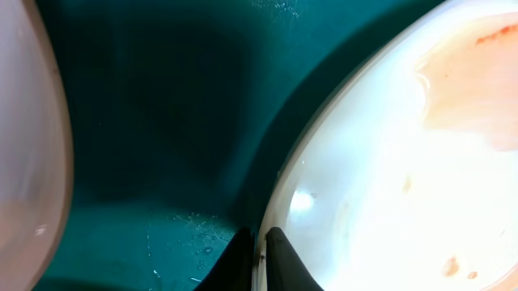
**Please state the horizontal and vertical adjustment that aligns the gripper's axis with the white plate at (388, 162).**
4.9 cm right and 2.4 cm up

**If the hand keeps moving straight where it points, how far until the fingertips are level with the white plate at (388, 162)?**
1.5 cm

